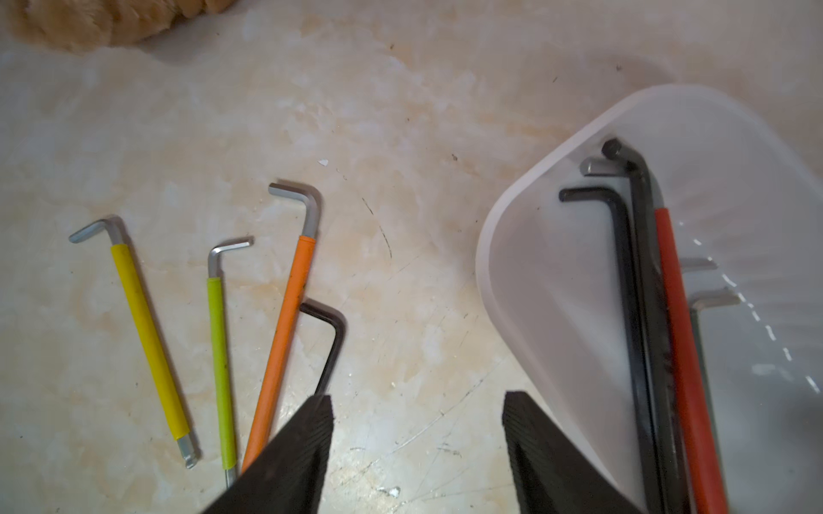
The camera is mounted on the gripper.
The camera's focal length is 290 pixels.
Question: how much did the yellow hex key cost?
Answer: Can't tell from the photo.

Question: From the tips of the fingers, how far is it to the green hex key at pixel (217, 357)? (Unit: centimeters)
Answer: ~17.6 centimetres

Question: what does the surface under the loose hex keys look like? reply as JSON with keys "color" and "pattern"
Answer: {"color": "cream", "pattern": "mottled"}

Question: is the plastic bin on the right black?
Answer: No, the bin on the right is white.

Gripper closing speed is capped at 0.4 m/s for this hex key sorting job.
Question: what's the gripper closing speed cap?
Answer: The gripper closing speed is capped at 0.4 m/s.

Question: The orange hex key at pixel (286, 338) — how far ahead of the fingertips along the approach axis? (Unit: centimeters)
Answer: ~9.2 centimetres

